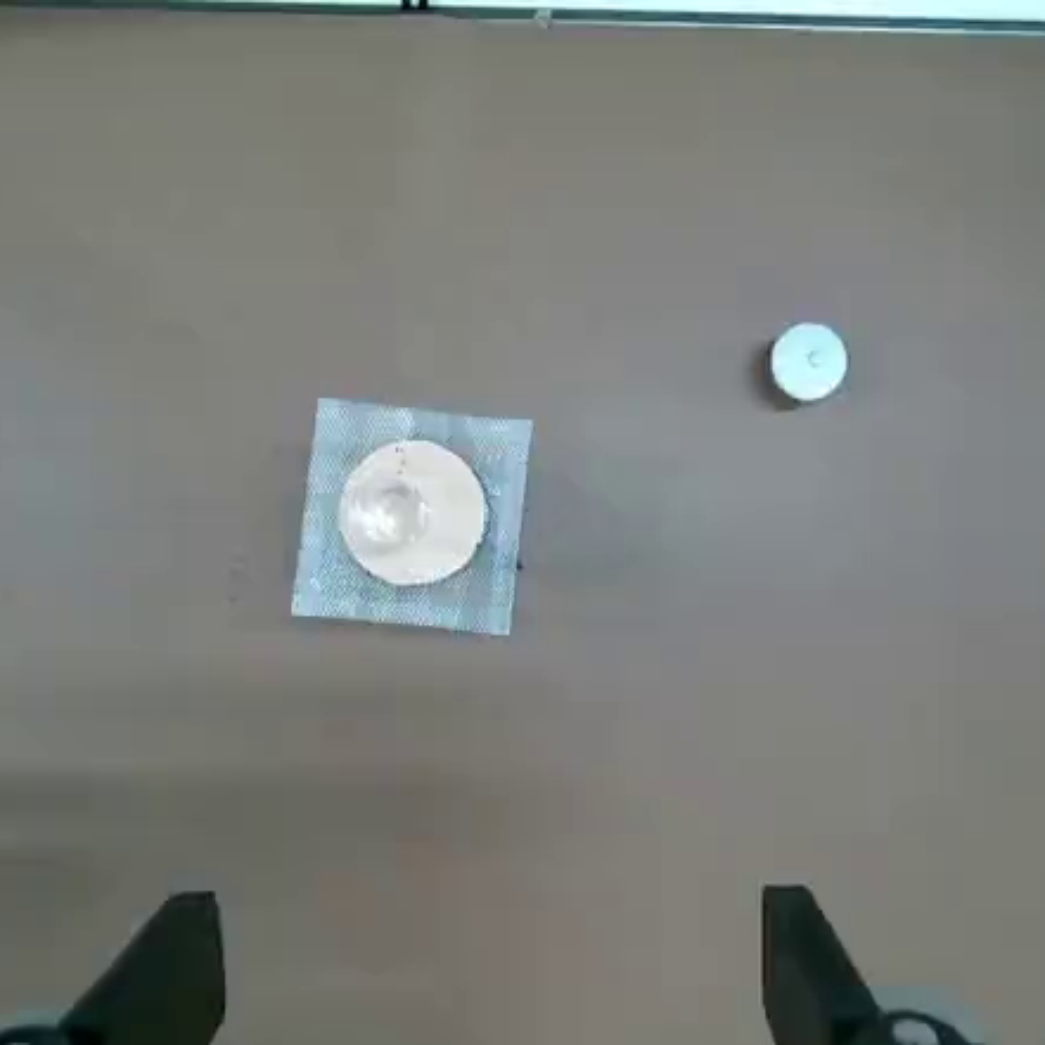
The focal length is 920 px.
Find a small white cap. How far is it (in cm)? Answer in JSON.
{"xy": [809, 356], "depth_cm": 62.8}
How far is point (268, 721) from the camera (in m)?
0.659
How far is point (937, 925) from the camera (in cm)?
66.7
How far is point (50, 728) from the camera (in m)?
0.655
